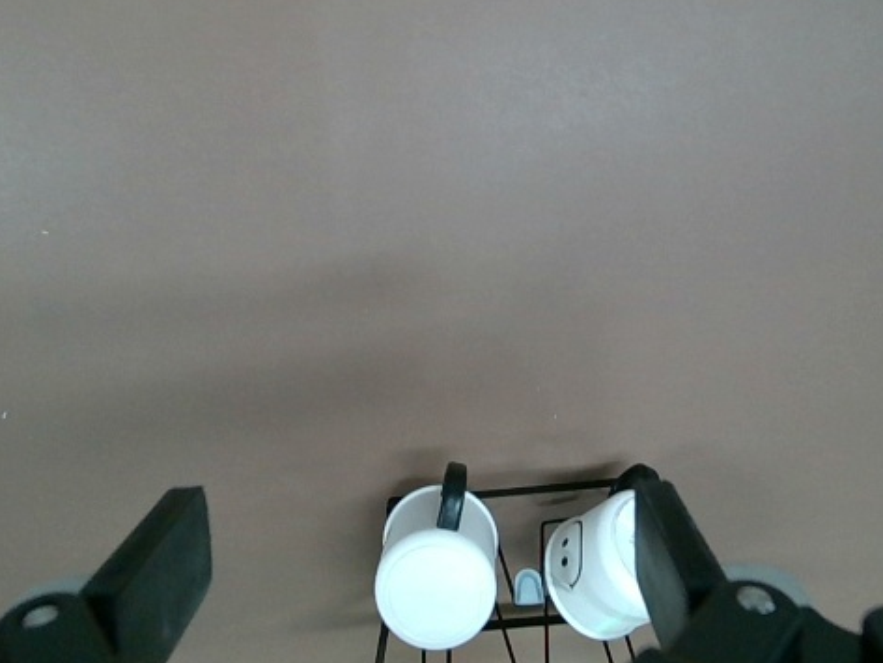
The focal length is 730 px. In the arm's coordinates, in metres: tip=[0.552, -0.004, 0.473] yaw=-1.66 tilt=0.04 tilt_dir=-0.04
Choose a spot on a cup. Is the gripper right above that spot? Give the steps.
Cup: pixel (435, 576)
Going straight down, the gripper lands at: (455, 257)
Gap right in the picture ≈ -0.015 m
Gap up in the picture ≈ -0.216 m
Picture right, in the arm's axes = (cos(yaw), sin(yaw)) = (cos(-1.66), sin(-1.66)) = (-0.089, -0.996)
Picture up, in the arm's axes = (-sin(yaw), cos(yaw)) = (0.996, -0.089)
Move = gap right × picture right + gap up × picture up = -0.015 × (-0.089, -0.996) + (-0.216) × (0.996, -0.089) = (-0.214, 0.034) m
Target = tip + move = (0.552, -0.004) + (-0.214, 0.034) = (0.338, 0.030) m
Distance to move = √((-0.214)² + 0.034²) = 0.217 m
Lined up (within 0.02 m)? 0.217 ≥ 0.02, so no
